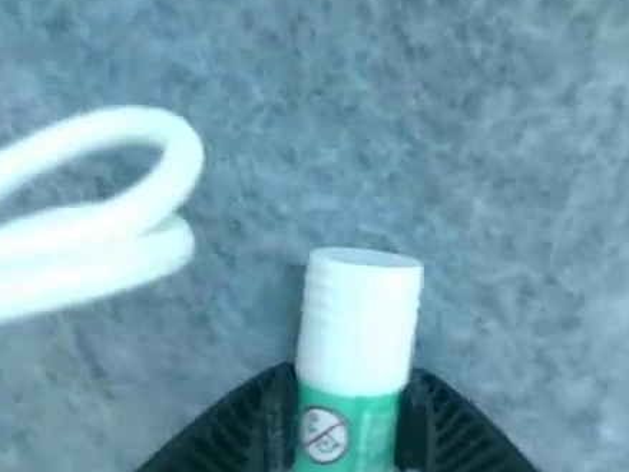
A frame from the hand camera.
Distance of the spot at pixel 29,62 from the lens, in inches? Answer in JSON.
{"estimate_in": 4.8}
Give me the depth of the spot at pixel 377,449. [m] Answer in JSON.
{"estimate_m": 0.112}
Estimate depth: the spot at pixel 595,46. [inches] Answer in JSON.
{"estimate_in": 4.2}
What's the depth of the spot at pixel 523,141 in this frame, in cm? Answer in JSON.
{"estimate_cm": 11.0}
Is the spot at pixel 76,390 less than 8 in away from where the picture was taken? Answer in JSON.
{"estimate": true}
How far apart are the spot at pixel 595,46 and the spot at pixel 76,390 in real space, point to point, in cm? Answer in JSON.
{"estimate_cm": 11.5}
